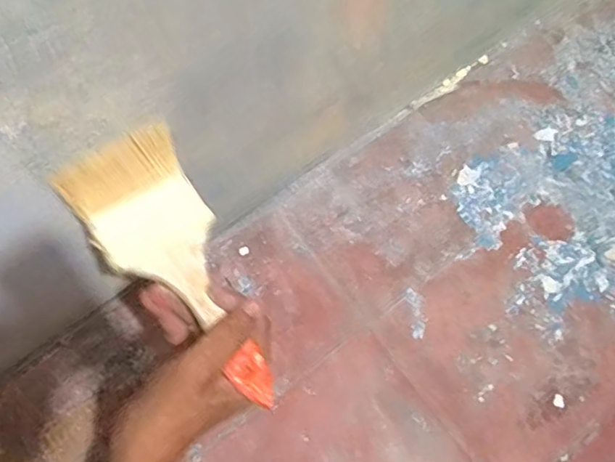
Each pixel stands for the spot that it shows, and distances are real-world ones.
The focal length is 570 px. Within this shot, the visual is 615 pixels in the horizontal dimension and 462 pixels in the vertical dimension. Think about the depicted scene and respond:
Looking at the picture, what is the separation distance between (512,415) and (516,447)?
0.091 ft

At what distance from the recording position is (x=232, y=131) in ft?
1.453

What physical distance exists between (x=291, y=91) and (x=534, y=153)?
31.6 centimetres

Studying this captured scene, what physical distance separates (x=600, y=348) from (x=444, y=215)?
19.7cm

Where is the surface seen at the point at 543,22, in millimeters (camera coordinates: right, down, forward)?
(284, -250, 682)

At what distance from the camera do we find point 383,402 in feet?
1.706

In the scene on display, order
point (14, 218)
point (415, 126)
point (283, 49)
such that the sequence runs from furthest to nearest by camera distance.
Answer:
point (415, 126), point (283, 49), point (14, 218)

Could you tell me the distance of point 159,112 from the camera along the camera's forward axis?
0.365 metres

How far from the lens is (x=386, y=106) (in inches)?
23.49

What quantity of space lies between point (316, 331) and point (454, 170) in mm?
232

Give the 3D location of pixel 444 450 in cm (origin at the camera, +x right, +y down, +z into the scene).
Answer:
(12.4, 19.7, 51.0)

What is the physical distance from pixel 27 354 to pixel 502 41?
2.006 ft

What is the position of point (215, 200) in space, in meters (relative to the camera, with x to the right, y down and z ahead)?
(-0.083, -0.027, 0.510)

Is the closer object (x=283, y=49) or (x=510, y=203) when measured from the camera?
(x=283, y=49)

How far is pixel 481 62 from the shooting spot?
66.2 cm

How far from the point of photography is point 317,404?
1.697 ft

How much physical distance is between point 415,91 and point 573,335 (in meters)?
0.296

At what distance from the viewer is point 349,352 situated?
53.7 centimetres

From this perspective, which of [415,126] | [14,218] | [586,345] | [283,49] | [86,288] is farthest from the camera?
[415,126]

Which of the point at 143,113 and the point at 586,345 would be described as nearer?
the point at 143,113

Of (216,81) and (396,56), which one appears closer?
(216,81)

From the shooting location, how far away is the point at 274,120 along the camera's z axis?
469 mm

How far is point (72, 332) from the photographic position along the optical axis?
0.530 m
